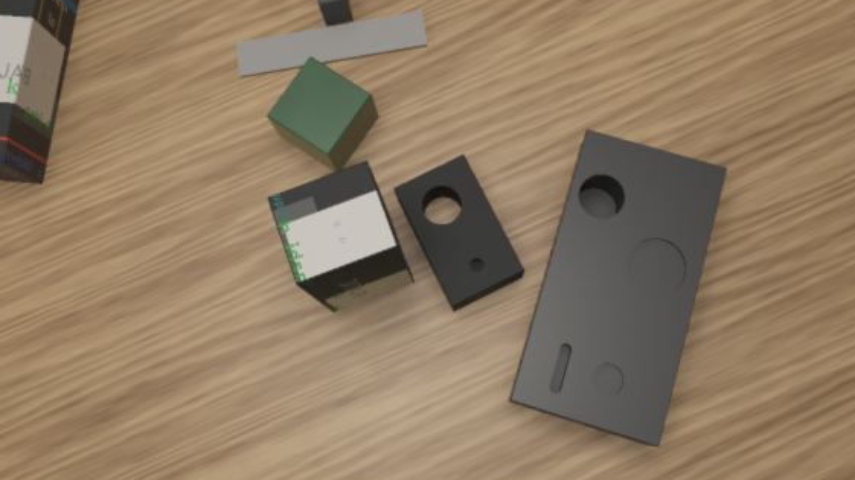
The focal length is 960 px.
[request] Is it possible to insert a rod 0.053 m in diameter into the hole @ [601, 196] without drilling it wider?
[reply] No
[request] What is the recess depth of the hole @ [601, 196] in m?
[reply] 0.034
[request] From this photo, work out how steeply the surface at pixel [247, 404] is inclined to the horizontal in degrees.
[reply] 0
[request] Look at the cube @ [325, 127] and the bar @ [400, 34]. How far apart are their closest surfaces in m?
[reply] 0.011
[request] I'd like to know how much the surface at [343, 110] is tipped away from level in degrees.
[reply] 0
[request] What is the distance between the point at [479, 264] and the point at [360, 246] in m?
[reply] 0.117
